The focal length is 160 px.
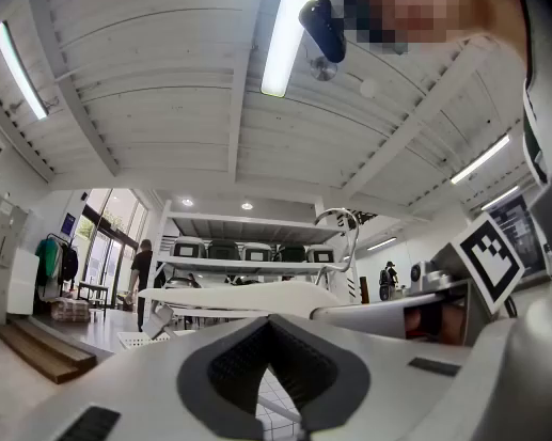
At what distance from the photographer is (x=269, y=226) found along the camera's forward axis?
1.646 meters

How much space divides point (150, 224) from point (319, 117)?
5.832 m

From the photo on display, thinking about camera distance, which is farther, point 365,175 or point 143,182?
point 365,175

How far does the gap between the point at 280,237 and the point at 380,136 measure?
1.807 metres

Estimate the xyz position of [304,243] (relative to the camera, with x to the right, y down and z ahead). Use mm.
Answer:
(402, 321, 2210)

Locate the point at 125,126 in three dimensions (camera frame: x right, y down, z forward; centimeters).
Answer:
(-166.3, -114.2, 127.9)

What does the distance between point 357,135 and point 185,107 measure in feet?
6.312

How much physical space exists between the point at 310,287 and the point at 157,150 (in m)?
2.391

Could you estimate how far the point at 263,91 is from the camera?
1.054 m

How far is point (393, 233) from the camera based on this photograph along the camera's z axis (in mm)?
4768

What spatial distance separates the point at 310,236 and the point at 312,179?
3.505 feet

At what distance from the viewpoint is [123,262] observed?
3437 millimetres

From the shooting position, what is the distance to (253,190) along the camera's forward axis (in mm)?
2315

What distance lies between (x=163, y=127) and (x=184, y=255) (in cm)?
144.9

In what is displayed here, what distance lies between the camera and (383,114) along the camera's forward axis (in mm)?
1507

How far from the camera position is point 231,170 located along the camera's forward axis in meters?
2.008

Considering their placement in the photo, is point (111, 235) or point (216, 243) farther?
point (111, 235)

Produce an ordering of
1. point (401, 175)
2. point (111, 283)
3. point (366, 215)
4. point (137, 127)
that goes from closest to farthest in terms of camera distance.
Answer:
point (137, 127) < point (401, 175) < point (111, 283) < point (366, 215)

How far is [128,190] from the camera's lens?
3847mm

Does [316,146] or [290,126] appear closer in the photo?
[290,126]

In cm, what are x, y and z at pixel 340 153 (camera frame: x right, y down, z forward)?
(86.1, -90.9, 207.2)

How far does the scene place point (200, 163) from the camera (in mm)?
2035

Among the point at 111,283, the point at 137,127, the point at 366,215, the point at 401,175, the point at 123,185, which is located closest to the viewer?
the point at 137,127
